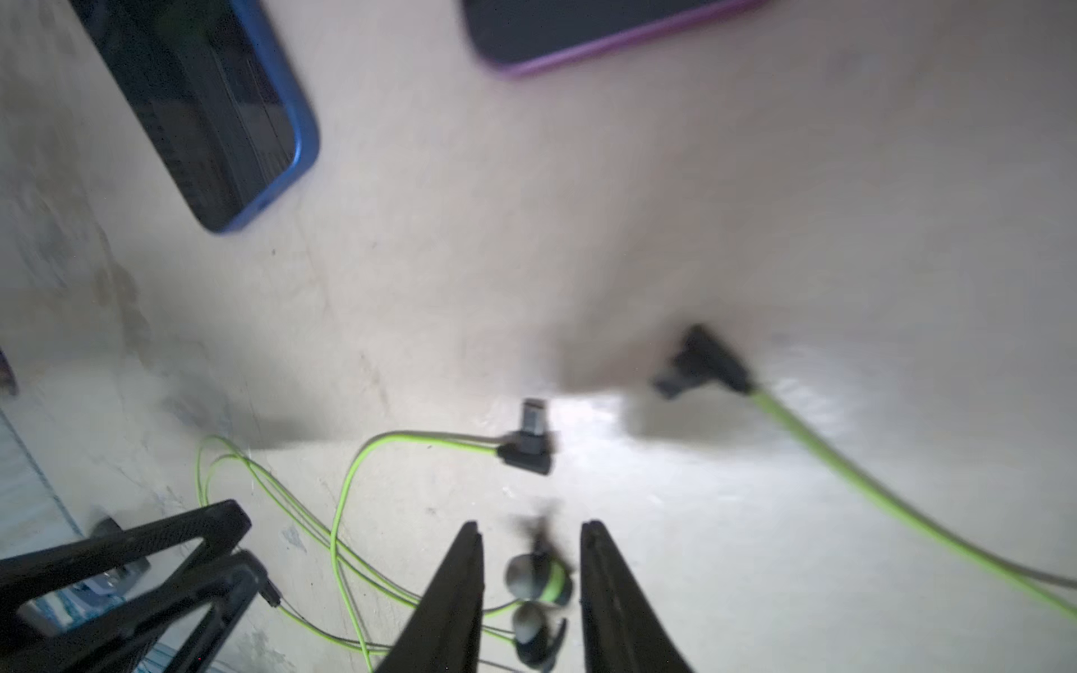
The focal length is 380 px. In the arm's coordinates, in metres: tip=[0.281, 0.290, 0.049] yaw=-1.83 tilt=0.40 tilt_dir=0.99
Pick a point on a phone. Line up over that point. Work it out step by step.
Phone: pixel (192, 57)
Spot straight below the gripper: (575, 458)
Offset right in the image ~ -0.135 m
Offset up in the image ~ 0.118 m
Image right, in the arm's axes = (cos(yaw), sin(yaw)) = (cos(-1.83), sin(-1.83)) = (-0.256, -0.967)
Image up, in the arm's axes = (-sin(yaw), cos(yaw)) = (0.967, -0.256)
Move = offset right * image right + offset up * image up = -0.135 * (-0.256, -0.967) + 0.118 * (0.967, -0.256) = (0.149, 0.100) m
Goal = tip + move = (0.281, 0.290) + (0.149, 0.100) = (0.430, 0.390) m
Length of the move = sqrt(0.149**2 + 0.100**2) = 0.179 m
Already lined up (within 0.02 m)? 0.179 >= 0.02, so no
